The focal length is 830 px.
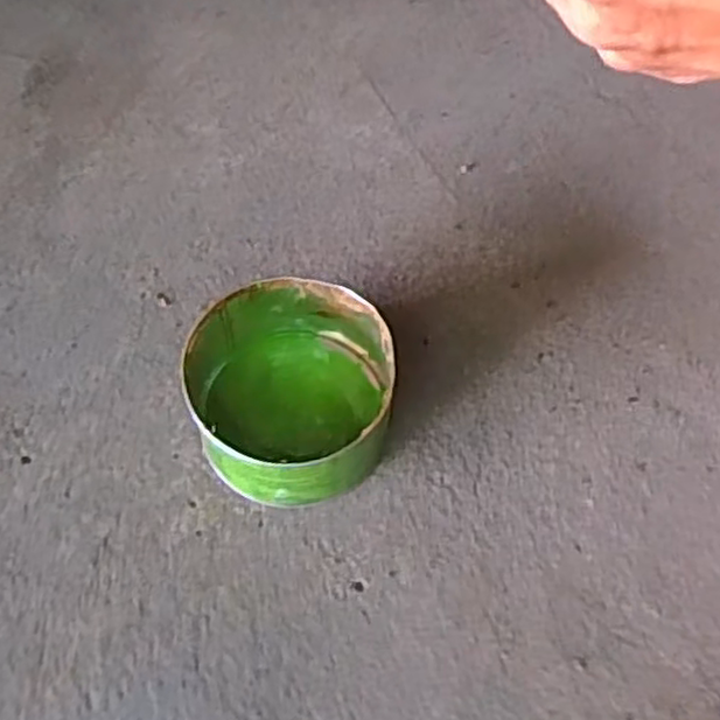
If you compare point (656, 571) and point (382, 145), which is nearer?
point (656, 571)

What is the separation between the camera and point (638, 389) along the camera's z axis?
1.526 ft

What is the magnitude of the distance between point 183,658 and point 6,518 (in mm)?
118

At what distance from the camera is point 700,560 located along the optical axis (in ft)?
1.390

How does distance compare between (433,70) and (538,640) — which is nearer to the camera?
(538,640)

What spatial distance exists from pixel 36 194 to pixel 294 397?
0.723 feet

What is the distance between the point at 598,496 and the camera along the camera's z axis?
0.436m

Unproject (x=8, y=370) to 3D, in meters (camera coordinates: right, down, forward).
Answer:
(-0.196, 0.006, 0.466)

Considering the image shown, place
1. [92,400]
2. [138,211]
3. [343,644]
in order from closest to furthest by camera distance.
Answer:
1. [343,644]
2. [92,400]
3. [138,211]

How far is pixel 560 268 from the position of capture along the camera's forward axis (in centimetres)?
50.2

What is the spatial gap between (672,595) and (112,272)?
0.358 meters

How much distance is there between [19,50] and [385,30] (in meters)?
0.258

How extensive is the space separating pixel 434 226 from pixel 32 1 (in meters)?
0.349

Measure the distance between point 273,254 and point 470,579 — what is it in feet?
0.730

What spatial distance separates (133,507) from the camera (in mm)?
429

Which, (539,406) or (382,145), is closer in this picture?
(539,406)

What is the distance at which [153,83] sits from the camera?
570mm

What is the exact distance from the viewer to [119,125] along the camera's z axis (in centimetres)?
55.1

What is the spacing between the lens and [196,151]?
0.542 metres

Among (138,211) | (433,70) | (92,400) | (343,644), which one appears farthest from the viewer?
(433,70)

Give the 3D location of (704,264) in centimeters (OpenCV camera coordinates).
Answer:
(20.9, -5.8, 50.3)

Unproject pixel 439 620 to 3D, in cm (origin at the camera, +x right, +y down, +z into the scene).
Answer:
(3.8, 12.6, 40.5)

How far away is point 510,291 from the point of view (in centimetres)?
49.3
